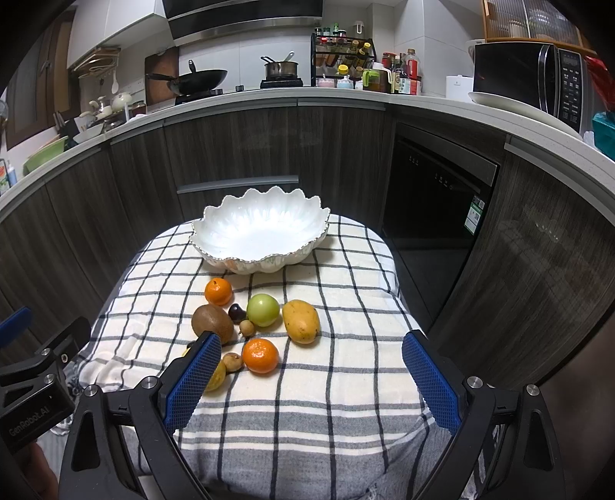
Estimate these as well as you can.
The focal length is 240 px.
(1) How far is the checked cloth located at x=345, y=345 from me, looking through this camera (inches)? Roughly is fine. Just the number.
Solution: 12
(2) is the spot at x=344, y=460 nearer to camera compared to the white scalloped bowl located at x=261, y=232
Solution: Yes
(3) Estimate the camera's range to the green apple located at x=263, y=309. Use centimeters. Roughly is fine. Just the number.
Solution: 32
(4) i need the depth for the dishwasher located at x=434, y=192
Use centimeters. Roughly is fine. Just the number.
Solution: 62
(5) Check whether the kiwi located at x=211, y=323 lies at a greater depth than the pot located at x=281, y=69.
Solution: No
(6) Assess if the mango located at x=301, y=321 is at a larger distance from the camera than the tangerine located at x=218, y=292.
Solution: No
